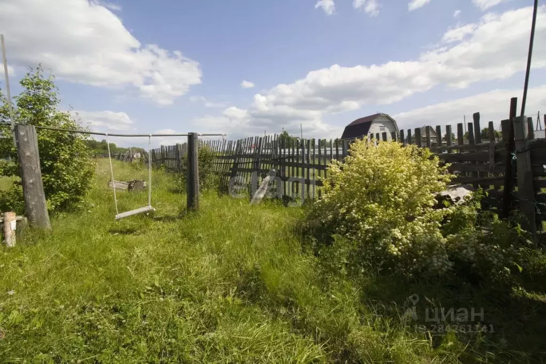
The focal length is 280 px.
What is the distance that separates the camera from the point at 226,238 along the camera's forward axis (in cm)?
407

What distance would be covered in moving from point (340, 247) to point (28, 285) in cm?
343

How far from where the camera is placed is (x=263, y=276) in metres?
3.01

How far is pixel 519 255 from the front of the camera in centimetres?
279

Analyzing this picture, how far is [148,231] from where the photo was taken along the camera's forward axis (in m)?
4.75

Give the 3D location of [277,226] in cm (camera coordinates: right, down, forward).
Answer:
(7, 72, 461)

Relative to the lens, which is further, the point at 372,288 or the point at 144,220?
the point at 144,220

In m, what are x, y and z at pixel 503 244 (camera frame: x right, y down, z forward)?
(2.32, 0.63, 2.82)

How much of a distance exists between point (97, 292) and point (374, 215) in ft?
10.7

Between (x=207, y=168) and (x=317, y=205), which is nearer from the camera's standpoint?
(x=317, y=205)

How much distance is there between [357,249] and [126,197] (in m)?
6.51

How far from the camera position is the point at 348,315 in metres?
2.44

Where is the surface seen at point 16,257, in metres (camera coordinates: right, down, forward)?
(-3.34, 0.98, 3.65)

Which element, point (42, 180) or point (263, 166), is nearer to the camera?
point (42, 180)

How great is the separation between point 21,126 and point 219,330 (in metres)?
4.43

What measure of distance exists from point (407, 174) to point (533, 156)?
1.45 m

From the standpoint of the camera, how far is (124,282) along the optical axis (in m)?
2.99

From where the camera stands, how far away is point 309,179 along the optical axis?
6.29 meters

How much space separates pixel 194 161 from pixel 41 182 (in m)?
2.46

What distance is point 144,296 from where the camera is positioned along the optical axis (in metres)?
2.77

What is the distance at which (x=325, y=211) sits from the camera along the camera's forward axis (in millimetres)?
4270

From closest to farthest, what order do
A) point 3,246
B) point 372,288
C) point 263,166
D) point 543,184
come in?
point 372,288 → point 543,184 → point 3,246 → point 263,166

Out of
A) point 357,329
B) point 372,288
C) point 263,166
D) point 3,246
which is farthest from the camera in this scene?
point 263,166
